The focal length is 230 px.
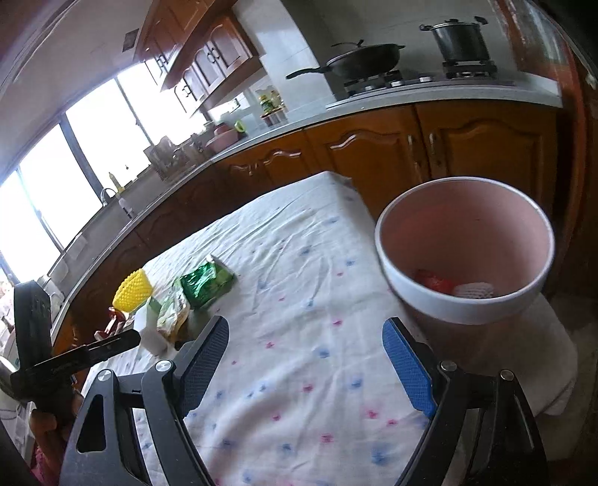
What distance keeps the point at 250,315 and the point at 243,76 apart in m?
1.73

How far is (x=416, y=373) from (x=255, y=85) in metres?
1.90

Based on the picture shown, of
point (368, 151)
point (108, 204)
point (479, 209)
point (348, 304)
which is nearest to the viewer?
point (348, 304)

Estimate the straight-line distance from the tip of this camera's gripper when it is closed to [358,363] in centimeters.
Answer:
7.0

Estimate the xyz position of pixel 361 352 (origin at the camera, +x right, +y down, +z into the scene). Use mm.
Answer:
(46, 77, 168)

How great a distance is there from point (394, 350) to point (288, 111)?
4.523ft

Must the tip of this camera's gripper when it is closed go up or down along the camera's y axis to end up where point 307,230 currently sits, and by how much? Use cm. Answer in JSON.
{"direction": "up", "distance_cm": 7.5}

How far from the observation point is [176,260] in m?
0.52

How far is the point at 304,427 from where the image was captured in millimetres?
137

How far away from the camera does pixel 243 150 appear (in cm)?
116.9

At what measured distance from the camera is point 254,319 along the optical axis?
0.25 meters

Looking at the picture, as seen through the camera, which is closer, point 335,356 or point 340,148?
point 335,356

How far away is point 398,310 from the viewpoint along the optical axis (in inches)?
7.33

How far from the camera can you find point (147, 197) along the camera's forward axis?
59.87 inches

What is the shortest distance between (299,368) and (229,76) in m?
1.63

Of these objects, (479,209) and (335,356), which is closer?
(335,356)

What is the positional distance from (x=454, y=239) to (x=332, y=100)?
96.5 centimetres

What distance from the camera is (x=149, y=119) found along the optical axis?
5.008 ft

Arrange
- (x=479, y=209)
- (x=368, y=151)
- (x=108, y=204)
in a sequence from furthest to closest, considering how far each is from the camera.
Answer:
(x=108, y=204) > (x=368, y=151) > (x=479, y=209)

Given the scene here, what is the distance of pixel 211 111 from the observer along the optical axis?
6.206ft

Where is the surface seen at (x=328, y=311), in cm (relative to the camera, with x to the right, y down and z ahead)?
(2.4, 5.3, 21.5)

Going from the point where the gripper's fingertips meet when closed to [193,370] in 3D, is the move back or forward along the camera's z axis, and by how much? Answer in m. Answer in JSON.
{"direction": "back", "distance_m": 0.057}

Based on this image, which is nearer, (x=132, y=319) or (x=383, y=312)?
(x=383, y=312)

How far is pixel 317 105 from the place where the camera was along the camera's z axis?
1.01 m

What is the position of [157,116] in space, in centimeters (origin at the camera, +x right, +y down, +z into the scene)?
(-140.0, -133.0, 156.6)

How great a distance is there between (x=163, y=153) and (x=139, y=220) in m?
0.66

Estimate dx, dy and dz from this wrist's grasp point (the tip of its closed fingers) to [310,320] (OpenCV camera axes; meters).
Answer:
(0.005, 0.026, 0.087)
